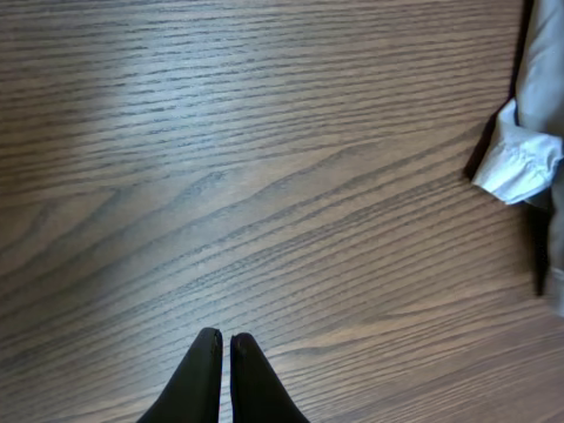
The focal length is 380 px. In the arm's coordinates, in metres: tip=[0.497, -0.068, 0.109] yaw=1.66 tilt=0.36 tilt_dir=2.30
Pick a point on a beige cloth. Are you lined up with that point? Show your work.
Beige cloth: at (545, 153)
Going straight down, the gripper lands at: (164, 224)
Gap right in the image ~ 0.239 m
Gap up in the image ~ 0.037 m
Image right, in the arm's axes = (cos(yaw), sin(yaw)) = (cos(1.66), sin(1.66)) = (-0.089, 0.996)
Image up, in the arm's axes = (-sin(yaw), cos(yaw)) = (-0.996, -0.089)
Move = gap right * image right + gap up * image up = 0.239 * (-0.089, 0.996) + 0.037 * (-0.996, -0.089) = (-0.058, 0.235) m
Goal = tip + move = (0.497, -0.068) + (-0.058, 0.235) = (0.439, 0.167) m
Distance to move = sqrt((-0.058)**2 + 0.235**2) = 0.242 m
Lined up (within 0.02 m)? 0.242 >= 0.02, so no
